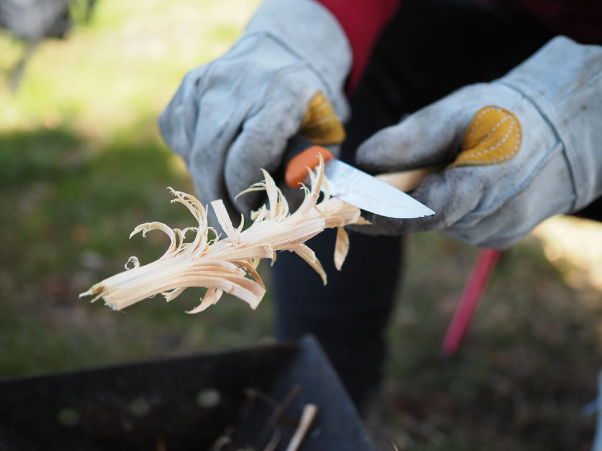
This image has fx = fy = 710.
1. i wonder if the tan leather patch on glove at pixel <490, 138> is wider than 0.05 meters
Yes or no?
no
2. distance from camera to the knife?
~0.404 meters
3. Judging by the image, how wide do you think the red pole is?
~0.018 meters
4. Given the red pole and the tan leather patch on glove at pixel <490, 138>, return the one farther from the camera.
the red pole
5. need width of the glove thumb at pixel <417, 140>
~0.032 meters
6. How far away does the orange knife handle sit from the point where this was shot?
~0.424 meters
